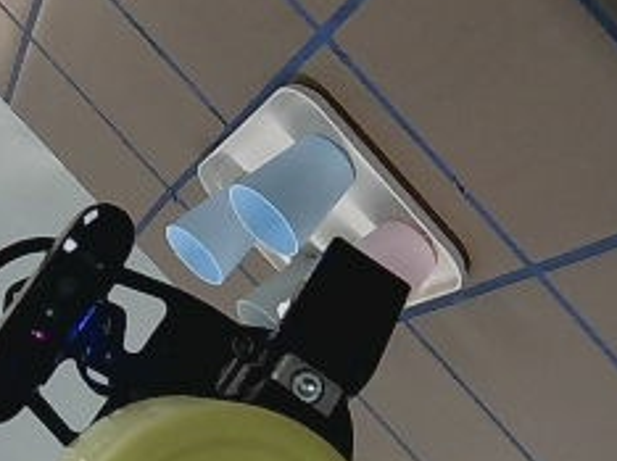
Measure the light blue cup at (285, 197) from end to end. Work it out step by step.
Real size ≈ 10.2 cm
Edges: (251, 232), (338, 144)
Size in the image = sqrt((338 - 251)^2 + (232 - 144)^2) = 124 px
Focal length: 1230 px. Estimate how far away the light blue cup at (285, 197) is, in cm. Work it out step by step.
Depth = focal length * real size / size in the image = 1230 * 10.2 / 124 = 101.2 cm
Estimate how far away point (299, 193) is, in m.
0.986
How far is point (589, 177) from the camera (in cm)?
79.5
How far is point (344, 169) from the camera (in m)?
1.007
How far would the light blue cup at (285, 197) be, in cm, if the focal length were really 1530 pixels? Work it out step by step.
Depth = focal length * real size / size in the image = 1530 * 10.2 / 124 = 125.9 cm
